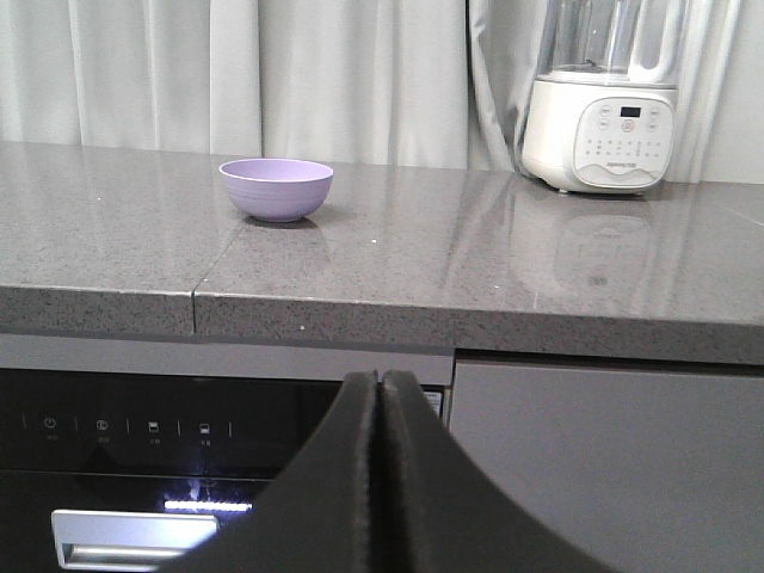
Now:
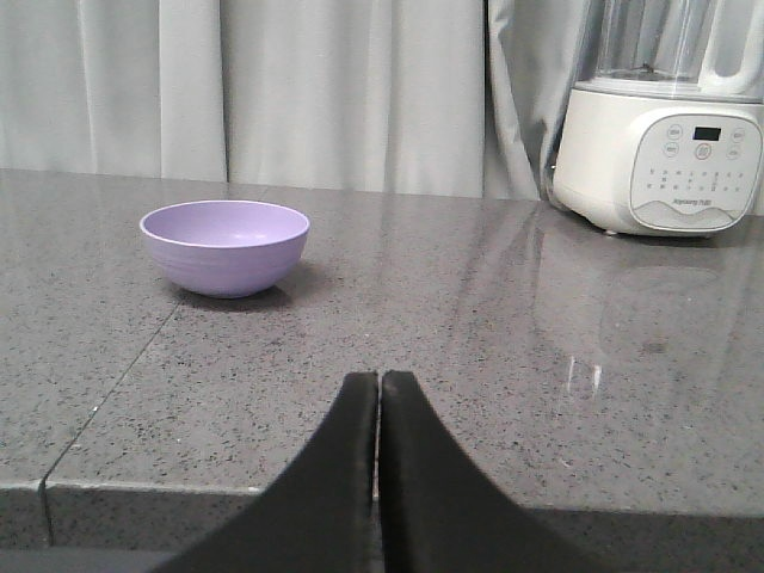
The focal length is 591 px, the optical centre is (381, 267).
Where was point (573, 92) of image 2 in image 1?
[535, 82]
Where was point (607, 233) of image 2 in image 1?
[560, 191]
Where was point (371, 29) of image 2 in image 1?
[377, 34]
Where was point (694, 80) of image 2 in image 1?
[624, 72]
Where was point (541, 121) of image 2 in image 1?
[514, 107]
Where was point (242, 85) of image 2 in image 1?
[275, 79]
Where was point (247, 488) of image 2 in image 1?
[306, 297]
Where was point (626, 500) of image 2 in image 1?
[523, 307]
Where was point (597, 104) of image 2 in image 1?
[551, 91]
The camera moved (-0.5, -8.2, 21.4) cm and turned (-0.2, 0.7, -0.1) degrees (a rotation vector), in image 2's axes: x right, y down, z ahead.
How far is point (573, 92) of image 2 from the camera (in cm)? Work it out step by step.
Same point in image 1: (535, 82)
Lens distortion: small
With the camera's turn undone = (535, 82) rotated by (0.2, -0.7, 0.1) degrees = (528, 81)
Disparity in x = 528 - 573 = -45 px
Pixels from centre = 528 - 381 = 147 px
Depth = (focal length × move right - pixels from centre × move ahead) / disparity = (591 × (-0.5) - 147 × 21.4) / (-45) = (-295.5 - 3145.8) / (-45) = -3441.3 / (-45) = 76.5 cm
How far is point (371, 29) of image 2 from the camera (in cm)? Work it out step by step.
Same point in image 1: (377, 34)
Lens distortion: small
With the camera's turn undone = (377, 34) rotated by (0.2, -0.7, 0.1) degrees = (370, 32)
Disparity in y = 32 - 29 = 3 px, too small to triangulate
Depth ≈ 82.3 cm
